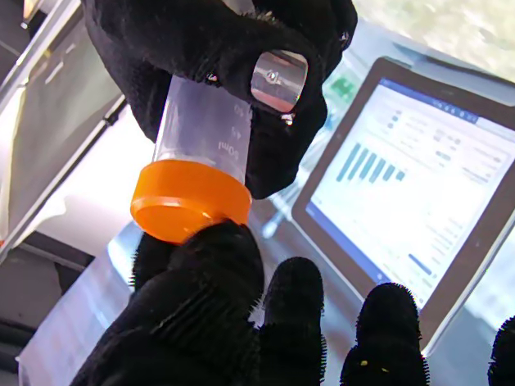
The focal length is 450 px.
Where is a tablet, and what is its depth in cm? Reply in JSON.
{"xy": [439, 156], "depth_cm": 73.2}
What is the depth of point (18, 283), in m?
2.94
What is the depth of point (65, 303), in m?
1.21
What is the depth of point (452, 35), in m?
0.58
